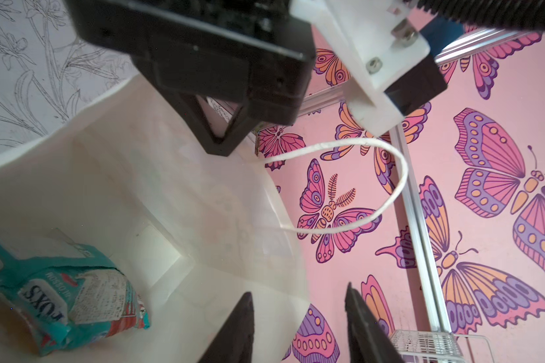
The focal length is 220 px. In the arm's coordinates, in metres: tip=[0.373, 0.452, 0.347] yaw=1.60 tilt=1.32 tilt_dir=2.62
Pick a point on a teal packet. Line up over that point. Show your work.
Teal packet: at (76, 299)
Going straight down, the gripper lands at: (50, 309)
Gap right in the image ≈ 0.016 m
Gap up in the image ≈ 0.008 m
Image right, in the arm's axes = (cos(yaw), sin(yaw)) = (cos(1.60), sin(1.60)) = (-0.029, 1.000)
Image up, in the arm's axes = (-sin(yaw), cos(yaw)) = (-1.000, -0.029)
Move = gap right × image right + gap up × image up = 0.016 × (-0.029, 1.000) + 0.008 × (-1.000, -0.029) = (-0.008, 0.016) m
Goal = tip + move = (0.373, 0.452) + (-0.008, 0.016) = (0.365, 0.468) m
Distance to move = √((-0.008)² + 0.016²) = 0.018 m
Lined up already (within 0.02 m)? 0.018 < 0.02, so yes
